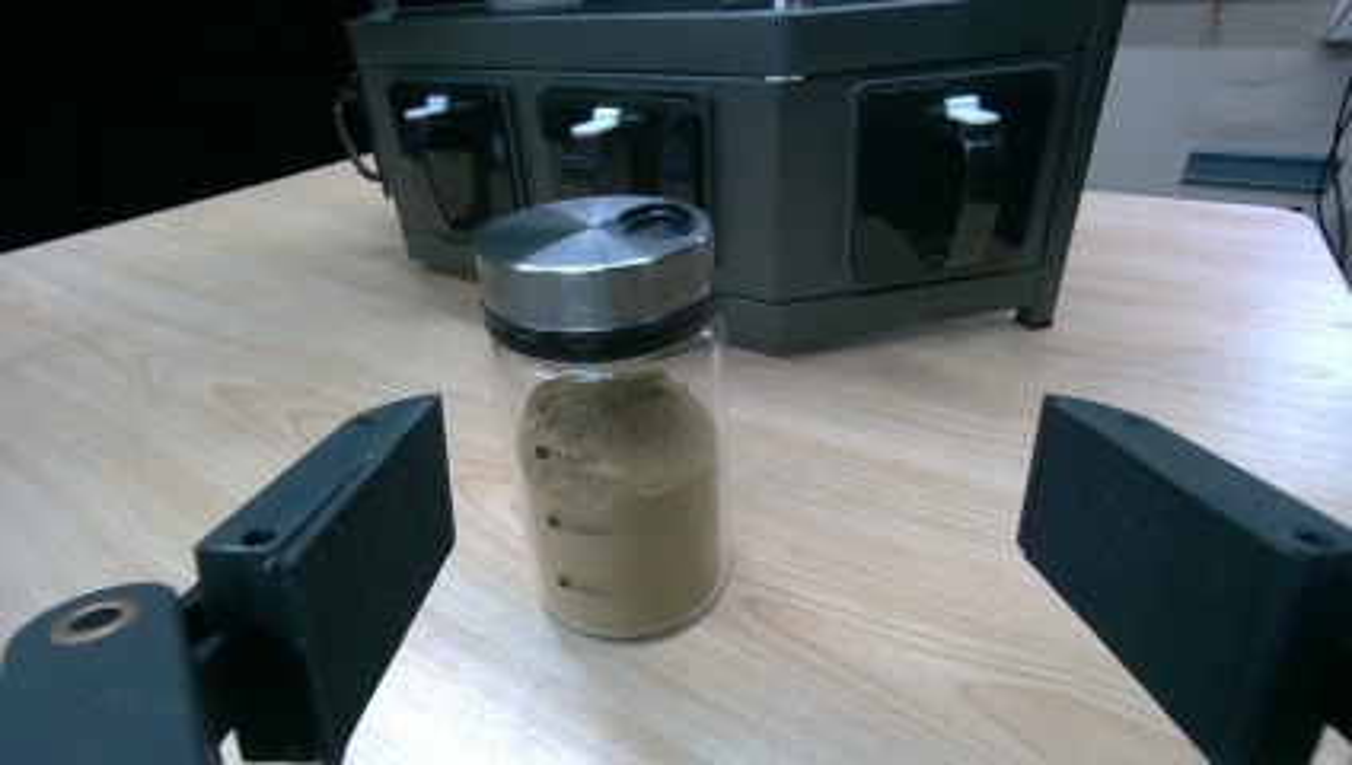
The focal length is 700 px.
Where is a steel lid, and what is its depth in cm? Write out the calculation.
Pixel: (594, 262)
Edges: (478, 272), (713, 256)
Span in pixels = √((713 - 478)² + (272 - 256)²) = 236 px
Real span ≈ 5.4 cm
Distance = focal length · real span / span in pixels = 700 · 5.4 / 236 = 16.0 cm
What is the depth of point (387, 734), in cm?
17.5
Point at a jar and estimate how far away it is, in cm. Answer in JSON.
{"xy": [604, 323], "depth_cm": 15.2}
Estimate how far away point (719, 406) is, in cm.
18.3
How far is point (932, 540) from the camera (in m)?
0.224
